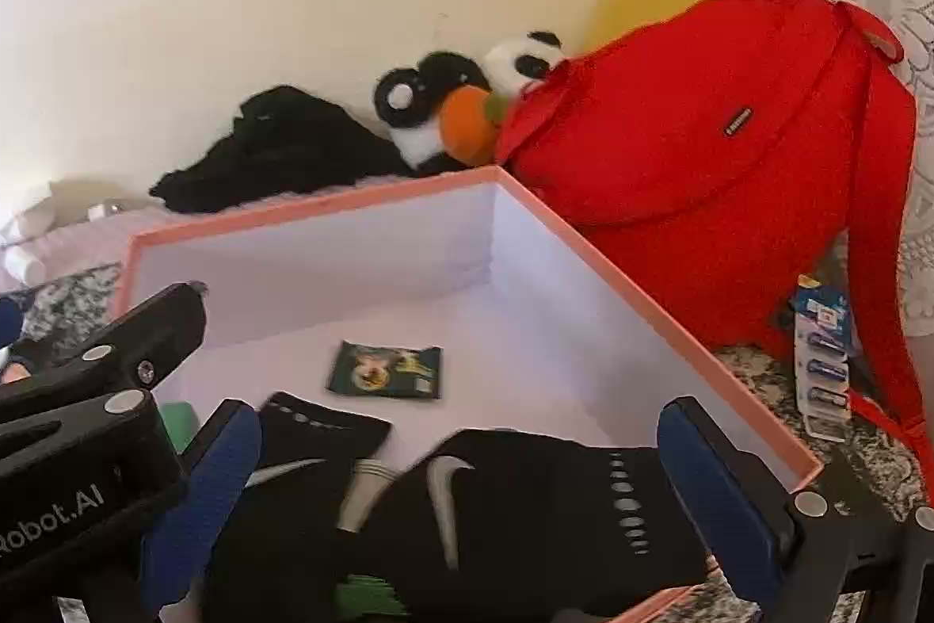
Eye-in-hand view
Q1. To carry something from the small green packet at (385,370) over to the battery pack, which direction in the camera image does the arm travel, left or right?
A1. right

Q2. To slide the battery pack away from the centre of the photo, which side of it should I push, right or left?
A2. left

